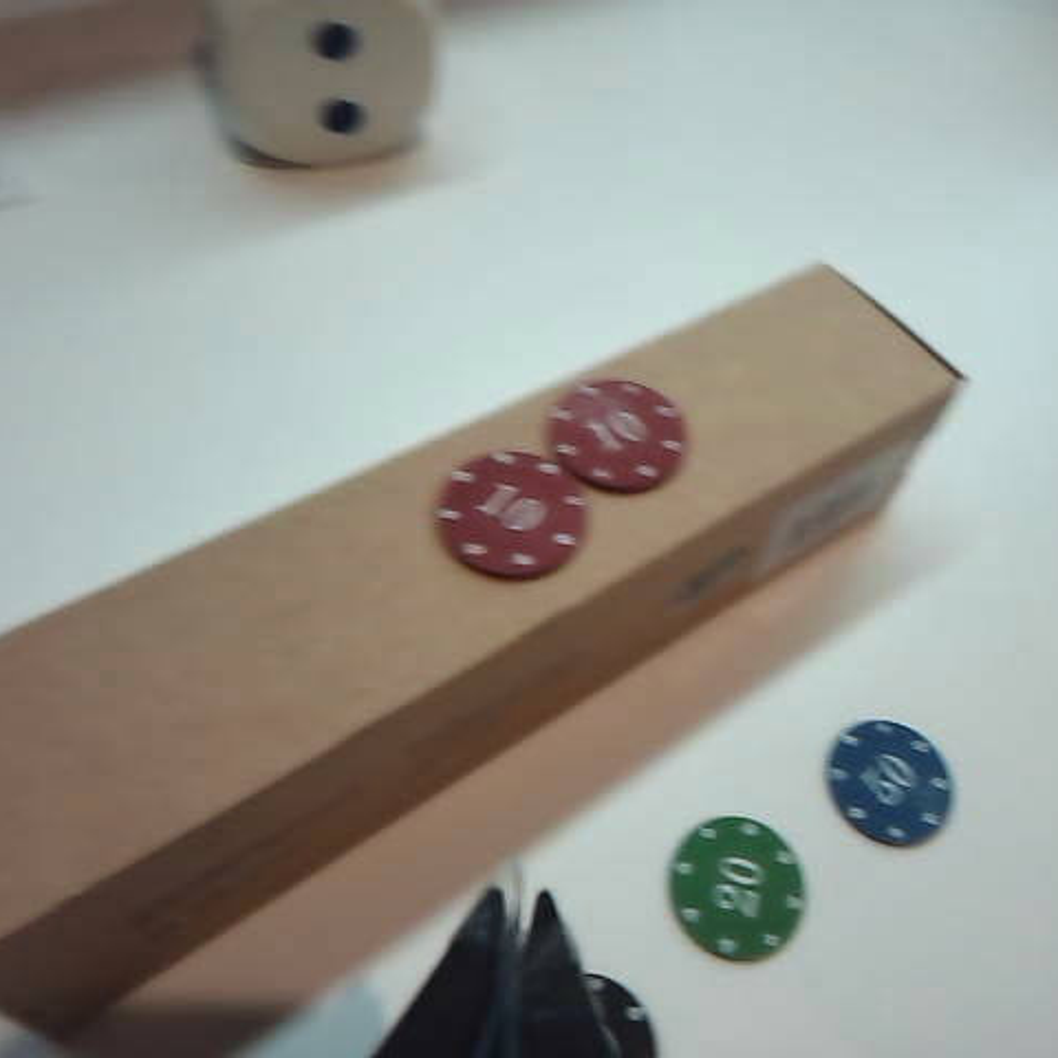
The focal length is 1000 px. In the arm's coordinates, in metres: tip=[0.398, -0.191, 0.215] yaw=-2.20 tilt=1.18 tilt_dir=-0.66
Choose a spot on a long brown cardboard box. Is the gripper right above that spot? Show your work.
Long brown cardboard box: pixel (265, 706)
Where the gripper would land: below the image
Gap right in the image ≈ -0.059 m
Gap up in the image ≈ 0.076 m
Image right, in the arm's axes = (cos(yaw), sin(yaw)) = (cos(-2.20), sin(-2.20)) = (-0.589, -0.808)
Image up, in the arm's axes = (-sin(yaw), cos(yaw)) = (0.808, -0.589)
Move = gap right × image right + gap up × image up = -0.059 × (-0.589, -0.808) + 0.076 × (0.808, -0.589) = (0.096, 0.003) m
Target = tip + move = (0.398, -0.191) + (0.096, 0.003) = (0.494, -0.188) m
Length of the move = √(0.096² + 0.003²) = 0.096 m
Lined up (within 0.02 m)? 0.096 ≥ 0.02, so no
